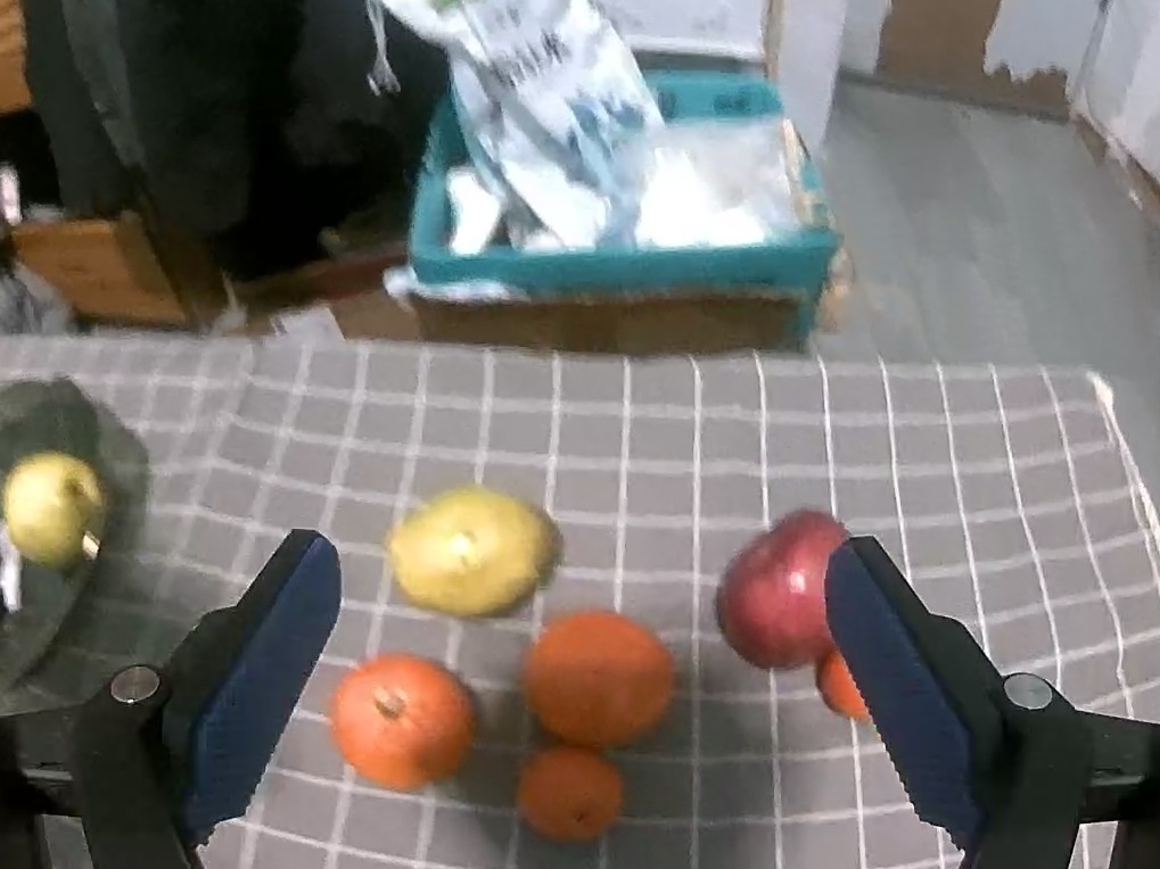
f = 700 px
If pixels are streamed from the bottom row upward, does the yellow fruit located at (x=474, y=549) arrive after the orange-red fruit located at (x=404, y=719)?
yes
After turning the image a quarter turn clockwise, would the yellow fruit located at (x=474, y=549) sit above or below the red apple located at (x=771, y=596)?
above
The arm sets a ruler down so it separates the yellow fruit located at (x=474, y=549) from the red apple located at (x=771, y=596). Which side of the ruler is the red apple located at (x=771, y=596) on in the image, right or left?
right
